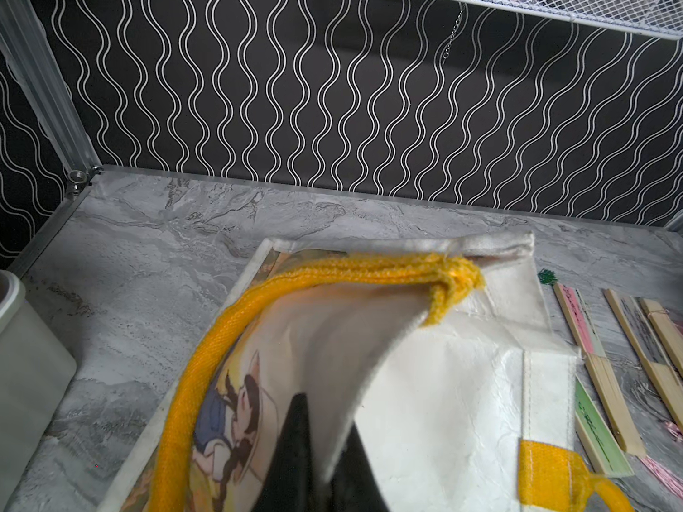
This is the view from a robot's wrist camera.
Query: What's the distance to the surface at (421, 83) from the camera position? Roughly is fine. Tell me briefly.
Result: Looks like 18 in.
Query: Give the range difference of the surface at (480, 130) relative to the surface at (26, 322). Roughly is fine. Answer in a sentence.
Result: The surface at (480, 130) sits 12 in further back.
Query: Could you estimate how far the surface at (26, 113) is from the camera? Roughly is fine. Answer in a sentence.
Result: It's 15 in away.
